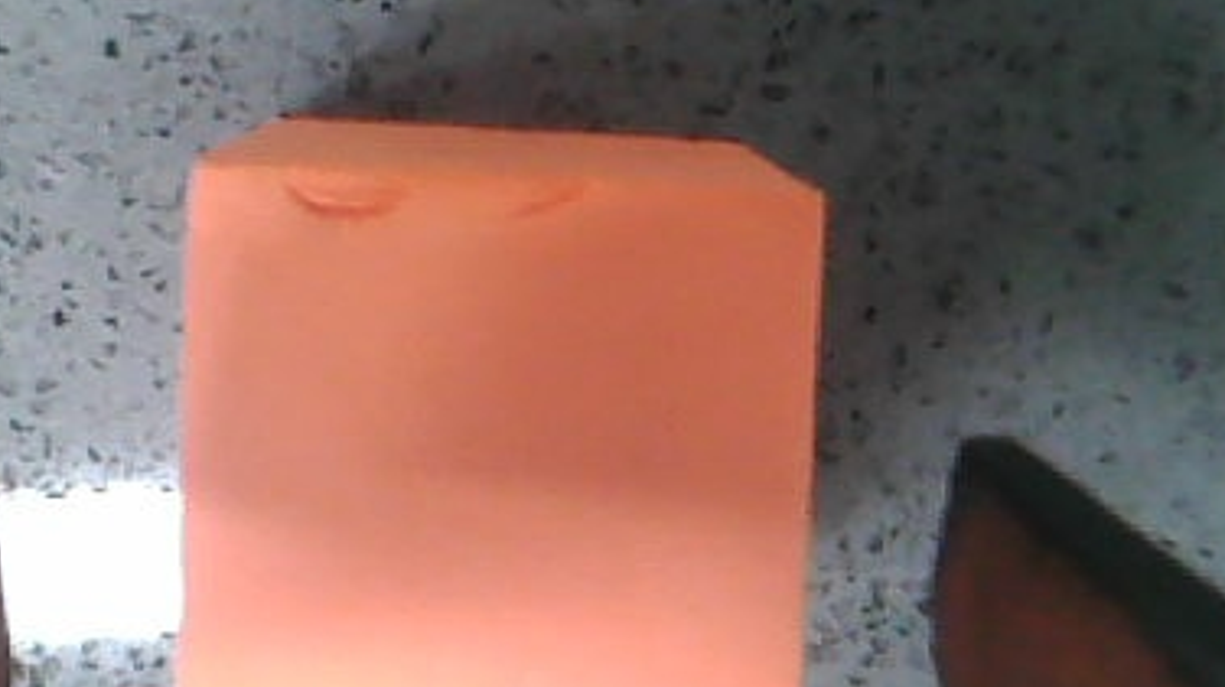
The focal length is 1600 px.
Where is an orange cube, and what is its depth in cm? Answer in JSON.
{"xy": [496, 379], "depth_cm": 15.2}
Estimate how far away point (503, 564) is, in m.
0.152
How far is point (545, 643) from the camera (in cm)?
15.3
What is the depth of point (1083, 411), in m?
0.211
